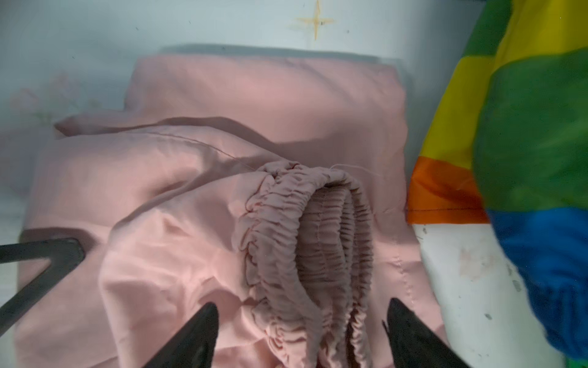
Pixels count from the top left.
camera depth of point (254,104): 6.7 inches
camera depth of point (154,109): 6.9 inches
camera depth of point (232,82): 6.9 inches
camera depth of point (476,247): 6.7 inches
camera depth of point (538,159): 3.3 inches
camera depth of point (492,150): 3.9 inches
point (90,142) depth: 5.8 inches
